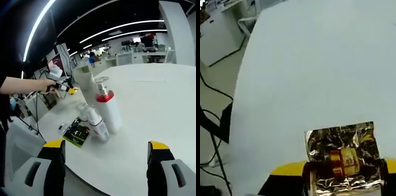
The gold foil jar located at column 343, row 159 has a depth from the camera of 0.114 m.
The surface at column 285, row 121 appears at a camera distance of 0.254 m.
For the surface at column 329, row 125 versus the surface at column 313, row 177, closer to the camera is the surface at column 313, row 177.
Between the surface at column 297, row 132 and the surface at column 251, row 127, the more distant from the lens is the surface at column 251, row 127.
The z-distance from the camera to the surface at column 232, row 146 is 0.267 m.
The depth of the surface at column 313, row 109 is 0.248 m.
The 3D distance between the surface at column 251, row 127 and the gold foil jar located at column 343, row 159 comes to 0.204 m.
